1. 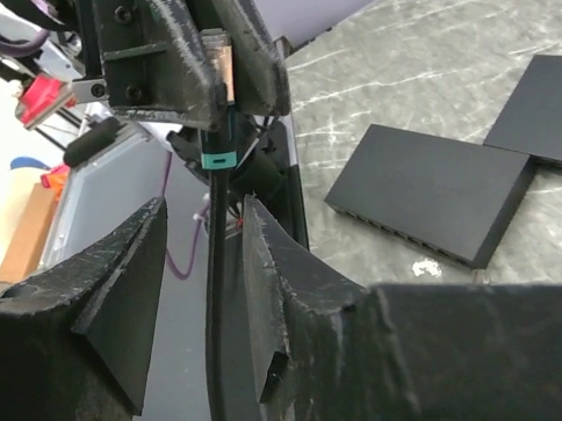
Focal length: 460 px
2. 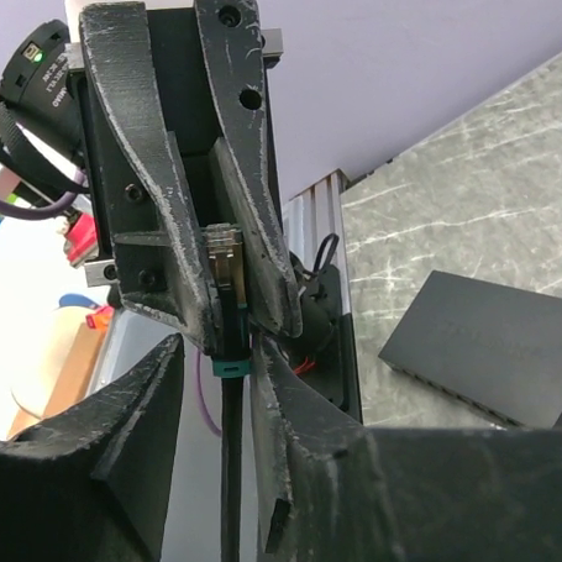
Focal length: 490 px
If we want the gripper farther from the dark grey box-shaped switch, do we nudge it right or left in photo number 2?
left
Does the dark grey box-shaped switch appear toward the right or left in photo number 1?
right
